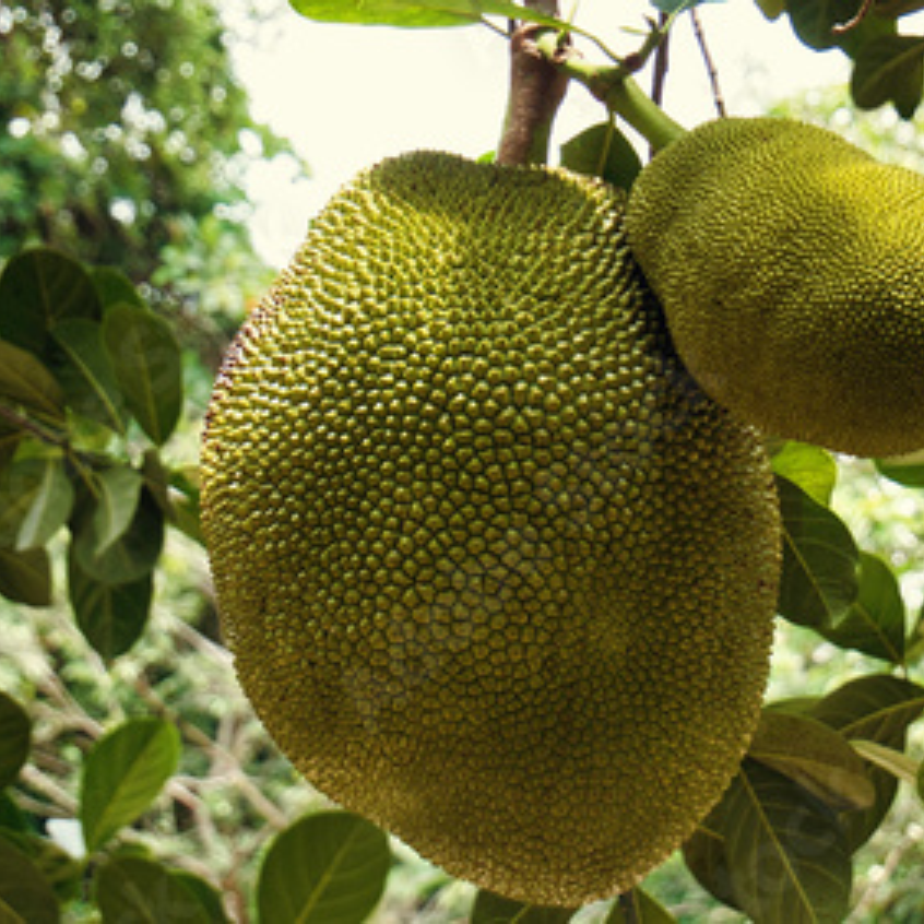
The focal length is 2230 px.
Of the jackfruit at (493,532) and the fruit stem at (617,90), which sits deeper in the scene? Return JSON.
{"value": "fruit stem"}

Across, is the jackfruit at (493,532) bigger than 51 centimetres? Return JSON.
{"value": false}

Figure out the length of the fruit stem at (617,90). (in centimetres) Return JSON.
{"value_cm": 10.2}

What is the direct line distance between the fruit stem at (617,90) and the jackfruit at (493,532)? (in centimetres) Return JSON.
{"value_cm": 32.2}

